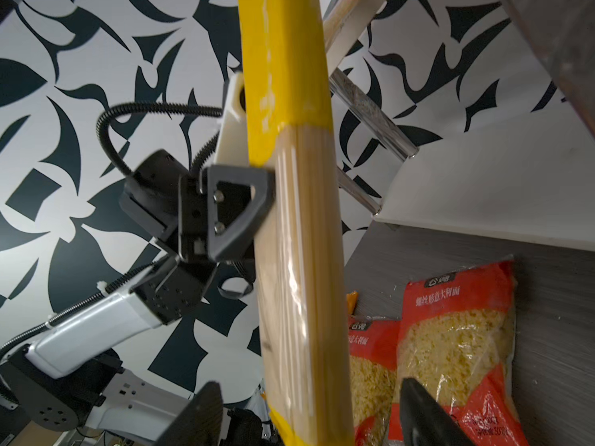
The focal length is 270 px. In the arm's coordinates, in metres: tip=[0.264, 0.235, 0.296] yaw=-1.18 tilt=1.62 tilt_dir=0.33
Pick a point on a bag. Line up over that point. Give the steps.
Bag: at (458, 316)
Where the gripper would land: below the picture
Gap right in the picture ≈ 0.020 m
Gap up in the picture ≈ 0.206 m
Picture right, in the arm's axes = (cos(yaw), sin(yaw)) = (cos(-1.18), sin(-1.18)) = (0.381, -0.925)
Picture up, in the arm's axes = (-sin(yaw), cos(yaw)) = (0.925, 0.381)
Move = gap right × picture right + gap up × picture up = 0.020 × (0.381, -0.925) + 0.206 × (0.925, 0.381) = (0.198, 0.060) m
New position = tip + move = (0.264, 0.235) + (0.198, 0.060) = (0.462, 0.295) m
Length of the move = √(0.198² + 0.060²) = 0.207 m
Lined up before the move (within 0.02 m)? 0.207 ≥ 0.02, so no
